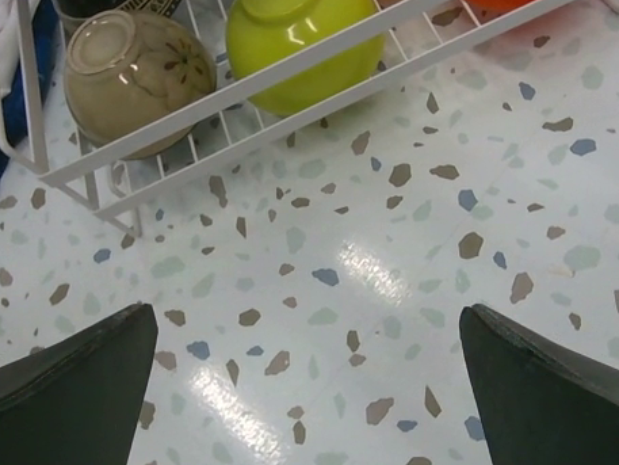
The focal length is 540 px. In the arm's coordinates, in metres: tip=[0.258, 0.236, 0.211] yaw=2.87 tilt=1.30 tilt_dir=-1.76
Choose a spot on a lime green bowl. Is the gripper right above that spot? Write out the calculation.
Lime green bowl: at (297, 0)
Going straight down, the gripper lands at: (400, 408)
Offset right in the image ≈ -0.030 m
Offset up in the image ≈ 0.223 m
Image right, in the arm's axes = (cos(yaw), sin(yaw)) = (cos(2.87), sin(2.87)) = (-0.963, 0.268)
Image up, in the arm's axes = (-sin(yaw), cos(yaw)) = (-0.268, -0.963)
Move = offset right × image right + offset up × image up = -0.030 × (-0.963, 0.268) + 0.223 × (-0.268, -0.963) = (-0.031, -0.223) m
Goal = tip + move = (0.258, 0.236) + (-0.031, -0.223) = (0.227, 0.013) m
Distance to move = √((-0.031)² + (-0.223)²) = 0.225 m
Lined up (within 0.02 m)? 0.225 ≥ 0.02, so no
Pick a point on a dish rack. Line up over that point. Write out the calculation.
Dish rack: at (421, 7)
Going straight down, the gripper lands at: (400, 408)
Offset right in the image ≈ 0.041 m
Offset up in the image ≈ 0.202 m
Image right, in the arm's axes = (cos(yaw), sin(yaw)) = (cos(2.87), sin(2.87)) = (-0.963, 0.268)
Image up, in the arm's axes = (-sin(yaw), cos(yaw)) = (-0.268, -0.963)
Move = offset right × image right + offset up × image up = 0.041 × (-0.963, 0.268) + 0.202 × (-0.268, -0.963) = (-0.094, -0.184) m
Goal = tip + move = (0.258, 0.236) + (-0.094, -0.184) = (0.164, 0.052) m
Distance to move = √((-0.094)² + (-0.184)²) = 0.207 m
Lined up to begin with (within 0.02 m)? 0.207 ≥ 0.02, so no
